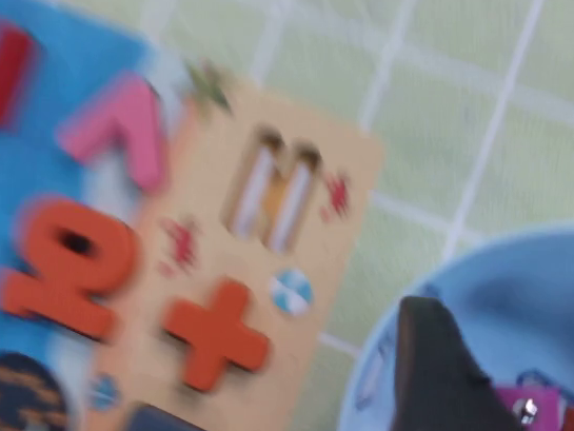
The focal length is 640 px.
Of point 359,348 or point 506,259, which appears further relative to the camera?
point 359,348

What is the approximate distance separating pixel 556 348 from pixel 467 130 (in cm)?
7.6

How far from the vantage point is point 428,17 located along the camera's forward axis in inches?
8.92

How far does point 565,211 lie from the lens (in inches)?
8.32

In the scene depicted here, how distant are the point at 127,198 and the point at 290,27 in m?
0.084

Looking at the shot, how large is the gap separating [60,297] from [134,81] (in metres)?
0.078

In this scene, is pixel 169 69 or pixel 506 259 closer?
pixel 506 259

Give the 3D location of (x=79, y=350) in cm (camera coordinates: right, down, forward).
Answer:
(-7.0, 4.6, 22.0)

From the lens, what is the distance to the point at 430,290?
0.173 metres

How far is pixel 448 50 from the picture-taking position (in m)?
0.224

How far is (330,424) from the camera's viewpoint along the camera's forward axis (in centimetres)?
20.9

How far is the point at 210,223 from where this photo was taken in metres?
0.220

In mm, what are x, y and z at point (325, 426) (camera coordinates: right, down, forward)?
(13, 68, 209)

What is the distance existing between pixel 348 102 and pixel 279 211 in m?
0.046

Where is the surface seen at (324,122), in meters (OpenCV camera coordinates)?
(0.013, -0.032, 0.223)

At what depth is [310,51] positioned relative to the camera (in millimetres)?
229

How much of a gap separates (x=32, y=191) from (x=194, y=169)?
0.059 metres

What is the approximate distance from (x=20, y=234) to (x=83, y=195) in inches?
0.97

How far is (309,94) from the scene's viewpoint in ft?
0.739

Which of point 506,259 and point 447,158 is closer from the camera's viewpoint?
point 506,259

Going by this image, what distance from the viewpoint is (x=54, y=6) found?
24.0 cm
